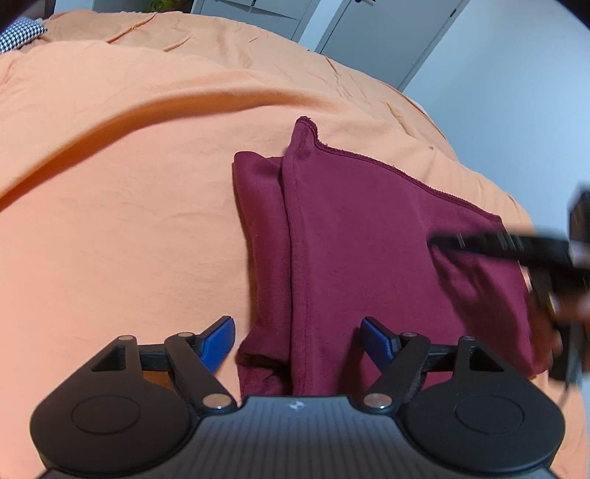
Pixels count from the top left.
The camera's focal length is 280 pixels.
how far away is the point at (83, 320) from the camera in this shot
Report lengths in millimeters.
108

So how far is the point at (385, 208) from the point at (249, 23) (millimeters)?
2314

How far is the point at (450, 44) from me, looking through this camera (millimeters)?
1612

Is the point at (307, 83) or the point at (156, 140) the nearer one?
point at (156, 140)

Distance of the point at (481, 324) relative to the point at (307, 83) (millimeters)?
762

